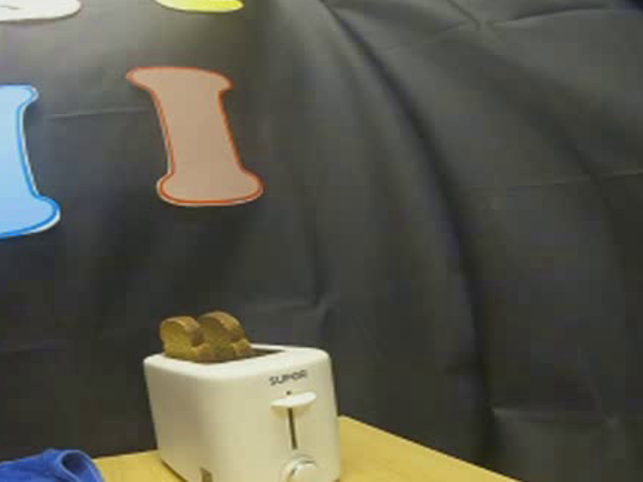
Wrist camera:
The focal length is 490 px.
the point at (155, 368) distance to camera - 46.8 cm
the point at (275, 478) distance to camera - 34.8 cm
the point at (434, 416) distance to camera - 59.8 cm
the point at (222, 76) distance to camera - 72.9 cm
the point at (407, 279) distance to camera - 64.2 cm
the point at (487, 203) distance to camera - 58.1 cm
